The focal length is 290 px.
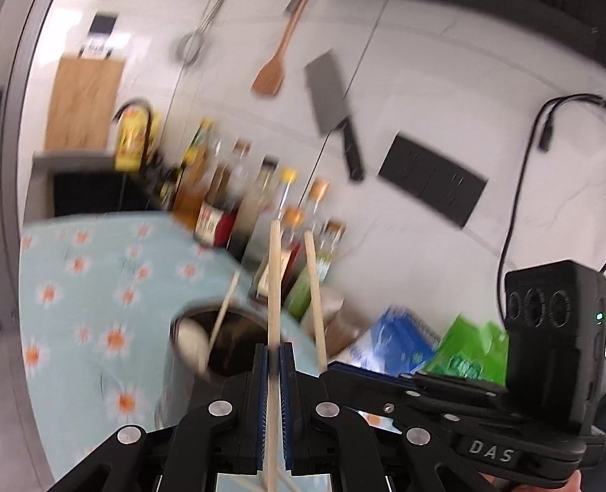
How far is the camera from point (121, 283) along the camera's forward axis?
444 mm

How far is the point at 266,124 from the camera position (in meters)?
0.658

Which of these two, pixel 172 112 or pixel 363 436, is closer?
pixel 363 436

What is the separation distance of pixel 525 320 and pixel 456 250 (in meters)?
0.304

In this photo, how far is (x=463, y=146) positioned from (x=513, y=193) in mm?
106

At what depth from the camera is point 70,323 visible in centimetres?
32.0

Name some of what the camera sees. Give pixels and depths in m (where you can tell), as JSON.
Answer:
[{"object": "dark utensil cup", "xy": [180, 380], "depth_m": 0.201}, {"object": "pale wooden chopstick", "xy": [273, 323]}]

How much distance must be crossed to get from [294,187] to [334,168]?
10.3 cm

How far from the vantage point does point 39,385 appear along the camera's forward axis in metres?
0.216

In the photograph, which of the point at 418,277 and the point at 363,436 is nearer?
the point at 363,436

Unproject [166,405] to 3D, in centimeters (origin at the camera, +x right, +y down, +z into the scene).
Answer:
(-13.4, 15.5, 23.4)

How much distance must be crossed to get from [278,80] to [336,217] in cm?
36.2

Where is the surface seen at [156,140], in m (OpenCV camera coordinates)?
(-0.560, -0.433, 0.995)

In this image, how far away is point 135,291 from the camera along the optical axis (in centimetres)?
44.4

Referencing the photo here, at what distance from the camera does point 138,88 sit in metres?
0.854

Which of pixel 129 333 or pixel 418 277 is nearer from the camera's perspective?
pixel 129 333

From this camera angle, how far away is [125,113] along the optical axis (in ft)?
2.800

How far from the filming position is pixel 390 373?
425 millimetres
